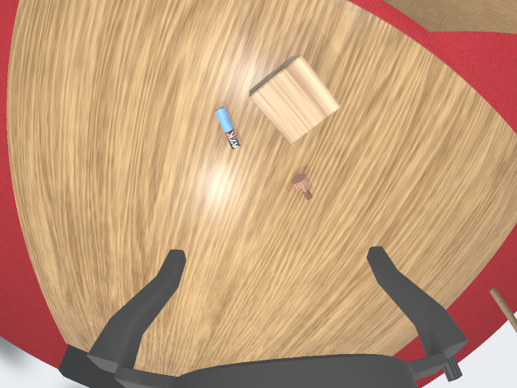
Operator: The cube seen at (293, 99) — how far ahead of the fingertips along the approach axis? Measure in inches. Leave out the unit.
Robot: 4.3
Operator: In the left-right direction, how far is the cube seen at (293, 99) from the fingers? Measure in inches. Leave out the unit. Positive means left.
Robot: -0.7
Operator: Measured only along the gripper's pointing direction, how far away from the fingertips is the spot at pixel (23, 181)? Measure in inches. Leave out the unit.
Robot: 6.1
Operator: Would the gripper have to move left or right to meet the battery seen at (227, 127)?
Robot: left
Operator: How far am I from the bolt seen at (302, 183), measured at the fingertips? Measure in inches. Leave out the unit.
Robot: 6.0
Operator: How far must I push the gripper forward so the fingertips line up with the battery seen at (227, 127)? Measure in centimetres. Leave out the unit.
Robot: 15.3
